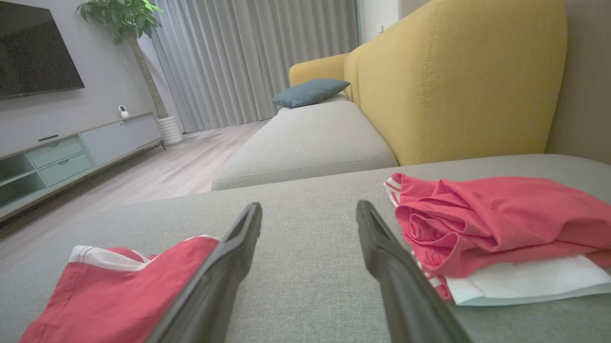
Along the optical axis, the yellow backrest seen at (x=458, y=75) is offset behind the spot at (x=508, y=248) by 28 centimetres.
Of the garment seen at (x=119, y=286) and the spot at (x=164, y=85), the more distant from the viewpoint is the spot at (x=164, y=85).
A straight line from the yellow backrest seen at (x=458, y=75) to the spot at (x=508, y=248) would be 42 centimetres long.
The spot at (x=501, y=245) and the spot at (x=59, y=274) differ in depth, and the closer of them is the spot at (x=501, y=245).
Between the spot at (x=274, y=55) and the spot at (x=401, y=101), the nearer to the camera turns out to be the spot at (x=401, y=101).
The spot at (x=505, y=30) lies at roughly 42 centimetres from the camera.
